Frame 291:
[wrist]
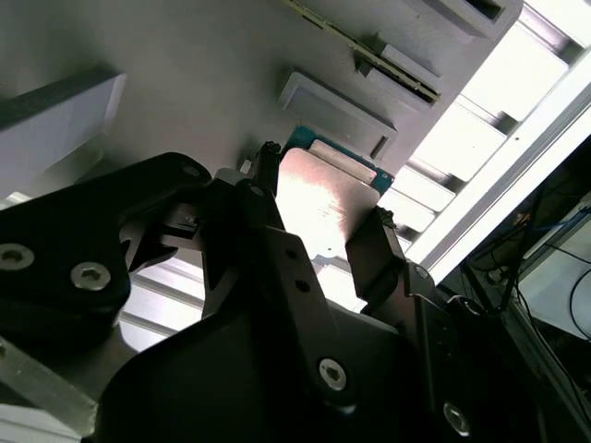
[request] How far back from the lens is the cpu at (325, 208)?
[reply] 15.3 cm.
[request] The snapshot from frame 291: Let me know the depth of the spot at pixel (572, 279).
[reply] 115.3 cm.
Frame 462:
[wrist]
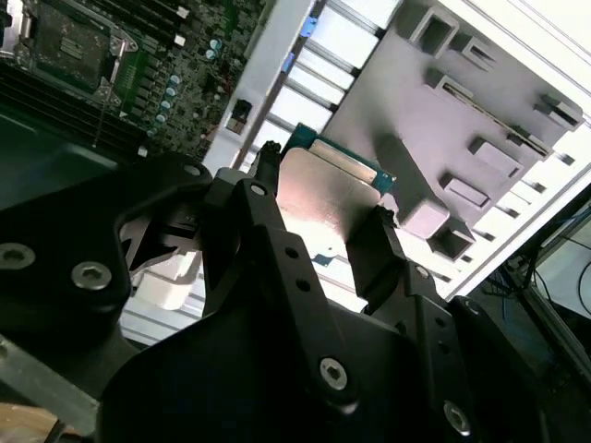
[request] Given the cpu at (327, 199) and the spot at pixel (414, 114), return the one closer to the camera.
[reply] The cpu at (327, 199).
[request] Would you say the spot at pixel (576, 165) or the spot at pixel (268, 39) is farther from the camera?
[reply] The spot at pixel (576, 165).
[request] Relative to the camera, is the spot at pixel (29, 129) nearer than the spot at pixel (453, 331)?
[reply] No.
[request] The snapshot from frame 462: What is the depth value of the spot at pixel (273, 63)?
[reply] 19.0 cm.
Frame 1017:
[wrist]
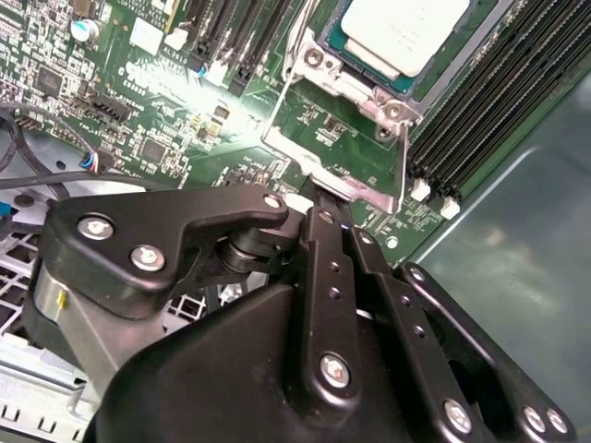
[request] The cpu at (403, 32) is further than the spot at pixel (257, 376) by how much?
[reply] 9.5 cm.
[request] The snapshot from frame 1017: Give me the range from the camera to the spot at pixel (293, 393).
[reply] 6.1 cm.
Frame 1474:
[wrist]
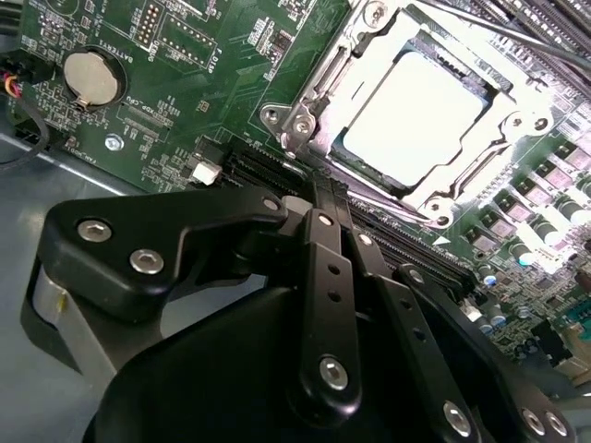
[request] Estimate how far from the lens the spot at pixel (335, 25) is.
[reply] 13.1 cm.
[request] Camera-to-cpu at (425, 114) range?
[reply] 13.9 cm.
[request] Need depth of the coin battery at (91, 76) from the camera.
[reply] 13.7 cm.
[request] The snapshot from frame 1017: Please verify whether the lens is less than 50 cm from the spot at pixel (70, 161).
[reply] Yes.
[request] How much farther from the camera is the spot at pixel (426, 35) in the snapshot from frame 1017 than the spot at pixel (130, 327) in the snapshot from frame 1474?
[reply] 8.8 cm.
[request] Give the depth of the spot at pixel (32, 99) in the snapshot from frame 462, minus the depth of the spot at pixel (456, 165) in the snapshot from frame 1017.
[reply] 15.4 cm.
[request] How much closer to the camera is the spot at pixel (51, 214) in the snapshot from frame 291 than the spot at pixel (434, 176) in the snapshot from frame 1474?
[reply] 8.3 cm.
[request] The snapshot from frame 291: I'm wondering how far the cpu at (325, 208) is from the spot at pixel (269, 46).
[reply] 7.7 cm.
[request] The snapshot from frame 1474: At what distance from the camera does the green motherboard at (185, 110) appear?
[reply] 15.0 cm.
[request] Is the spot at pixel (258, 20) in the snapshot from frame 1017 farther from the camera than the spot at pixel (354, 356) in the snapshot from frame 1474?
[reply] Yes.
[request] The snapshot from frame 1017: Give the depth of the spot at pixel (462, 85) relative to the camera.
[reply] 17.4 cm.
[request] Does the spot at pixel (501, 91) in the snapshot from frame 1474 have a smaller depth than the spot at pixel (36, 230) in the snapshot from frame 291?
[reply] No.
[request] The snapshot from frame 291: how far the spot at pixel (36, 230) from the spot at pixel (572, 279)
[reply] 144.6 cm.
